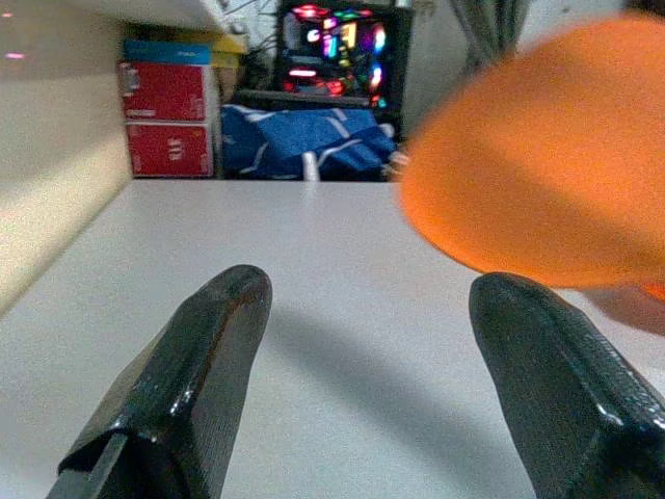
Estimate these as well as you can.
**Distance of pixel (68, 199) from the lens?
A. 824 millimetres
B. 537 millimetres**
B

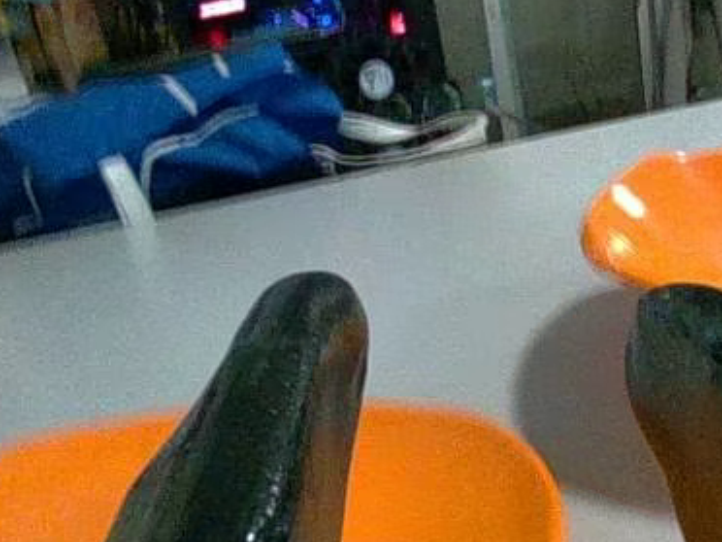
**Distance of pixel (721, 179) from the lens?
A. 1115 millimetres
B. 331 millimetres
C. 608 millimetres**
B

